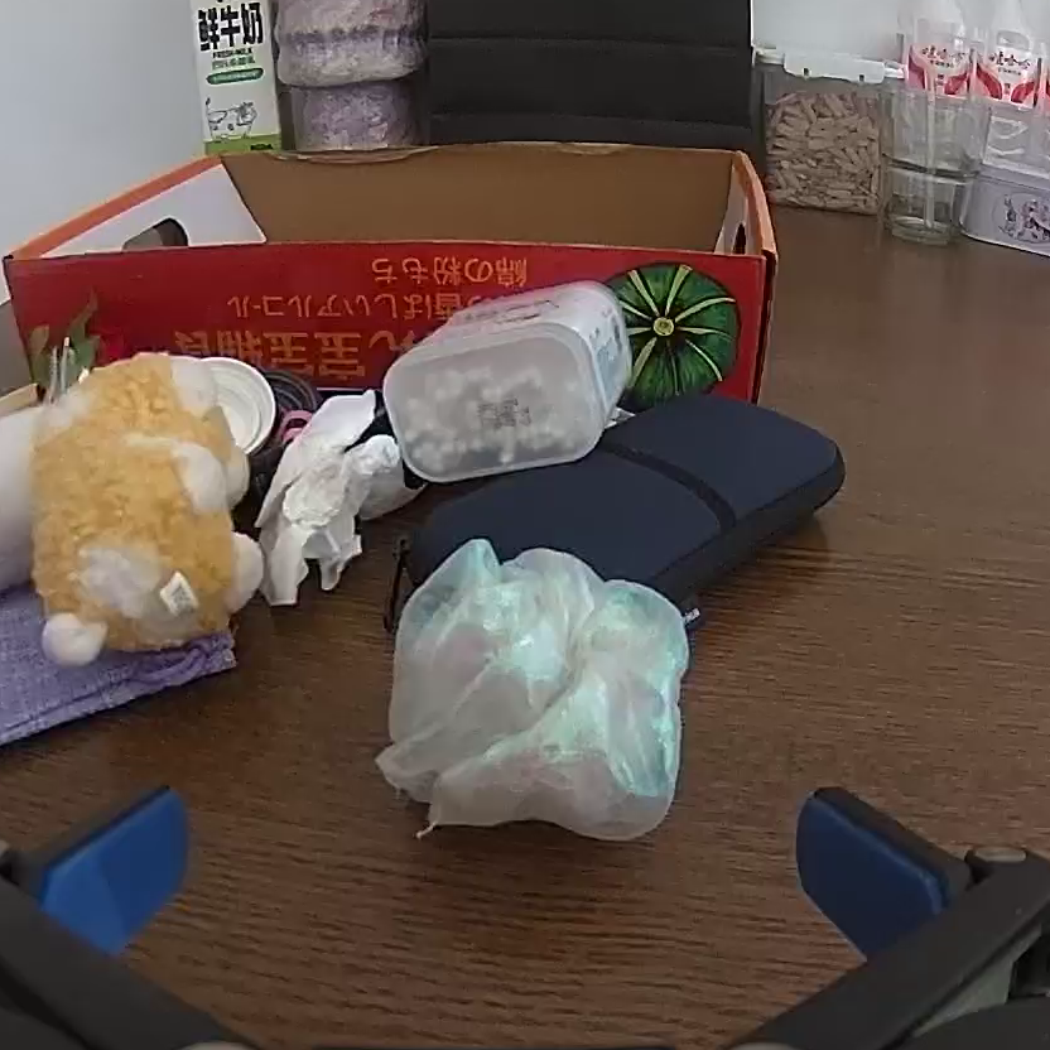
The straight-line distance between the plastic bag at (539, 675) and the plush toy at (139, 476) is 118 mm.
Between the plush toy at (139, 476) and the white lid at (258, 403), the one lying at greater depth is the white lid.
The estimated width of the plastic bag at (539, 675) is 58 mm.
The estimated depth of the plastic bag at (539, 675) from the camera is 173 mm.
